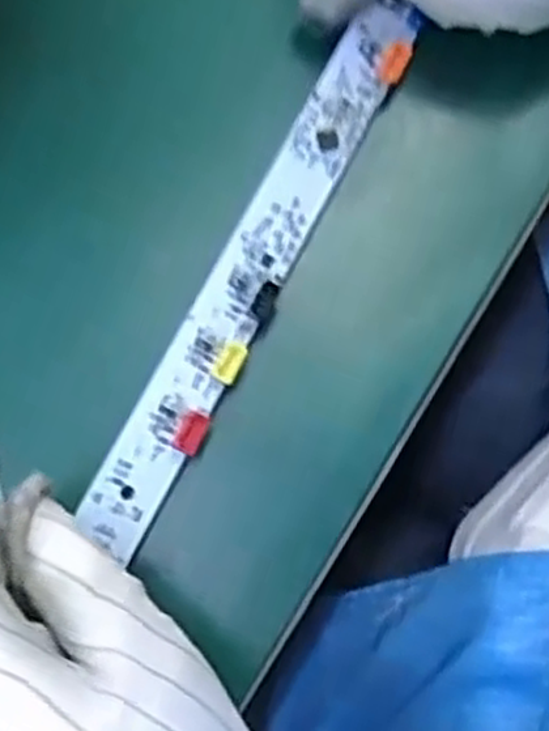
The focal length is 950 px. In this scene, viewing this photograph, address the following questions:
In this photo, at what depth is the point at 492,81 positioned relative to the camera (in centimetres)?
32.4

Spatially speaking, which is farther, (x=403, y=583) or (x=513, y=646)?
(x=403, y=583)

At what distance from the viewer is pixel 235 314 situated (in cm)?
30.3

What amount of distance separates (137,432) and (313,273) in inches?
3.65

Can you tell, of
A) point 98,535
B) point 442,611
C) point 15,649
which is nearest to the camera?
point 15,649

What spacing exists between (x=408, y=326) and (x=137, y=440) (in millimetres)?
109

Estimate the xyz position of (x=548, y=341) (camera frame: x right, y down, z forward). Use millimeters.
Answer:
(133, -11, 463)

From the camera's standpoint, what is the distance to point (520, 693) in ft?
1.14

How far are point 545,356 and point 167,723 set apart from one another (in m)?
0.29

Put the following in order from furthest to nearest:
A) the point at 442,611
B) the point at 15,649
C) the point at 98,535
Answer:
the point at 442,611
the point at 98,535
the point at 15,649

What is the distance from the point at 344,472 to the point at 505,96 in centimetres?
14.6

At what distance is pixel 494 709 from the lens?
1.174 ft

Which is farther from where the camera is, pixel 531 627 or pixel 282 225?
pixel 531 627

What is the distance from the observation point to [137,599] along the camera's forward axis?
0.26 meters

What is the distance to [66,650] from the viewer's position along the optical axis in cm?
24.6

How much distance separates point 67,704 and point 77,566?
0.04 metres

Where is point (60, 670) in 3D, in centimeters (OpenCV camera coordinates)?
(-5.3, 7.5, 23.4)

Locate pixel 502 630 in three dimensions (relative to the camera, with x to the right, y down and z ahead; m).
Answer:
(0.086, 0.100, 0.359)

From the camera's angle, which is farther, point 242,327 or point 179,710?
point 242,327

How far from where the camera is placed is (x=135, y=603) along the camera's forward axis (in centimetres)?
25.5

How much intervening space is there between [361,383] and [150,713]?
156 mm

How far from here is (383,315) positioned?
344mm

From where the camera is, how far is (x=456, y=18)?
30.4cm
